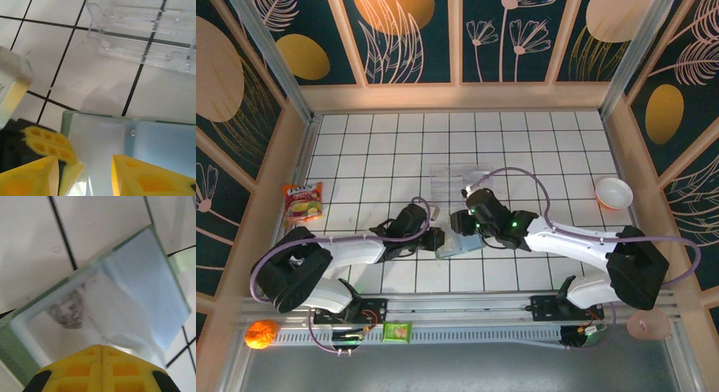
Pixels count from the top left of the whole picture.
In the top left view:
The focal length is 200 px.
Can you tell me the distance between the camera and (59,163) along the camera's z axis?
150 mm

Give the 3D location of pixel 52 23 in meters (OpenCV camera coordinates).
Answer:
(-0.064, -0.104, 0.269)

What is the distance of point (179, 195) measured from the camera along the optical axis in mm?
60

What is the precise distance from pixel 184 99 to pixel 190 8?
0.300ft

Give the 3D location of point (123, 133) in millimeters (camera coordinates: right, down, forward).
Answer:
(24, 34, 193)

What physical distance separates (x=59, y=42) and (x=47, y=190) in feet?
0.71

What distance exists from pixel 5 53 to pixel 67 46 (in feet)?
0.46

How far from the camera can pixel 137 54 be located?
0.21 meters

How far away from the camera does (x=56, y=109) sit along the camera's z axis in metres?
0.24

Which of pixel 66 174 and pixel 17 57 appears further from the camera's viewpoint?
pixel 66 174

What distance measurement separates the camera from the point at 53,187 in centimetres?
8.0

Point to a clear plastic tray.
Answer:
[159,16]

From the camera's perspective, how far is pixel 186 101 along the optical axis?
0.19 metres

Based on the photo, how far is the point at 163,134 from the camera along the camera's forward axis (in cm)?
18.6

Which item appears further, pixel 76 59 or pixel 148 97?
pixel 76 59

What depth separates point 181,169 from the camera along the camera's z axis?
0.17 m

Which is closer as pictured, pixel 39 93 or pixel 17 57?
pixel 17 57
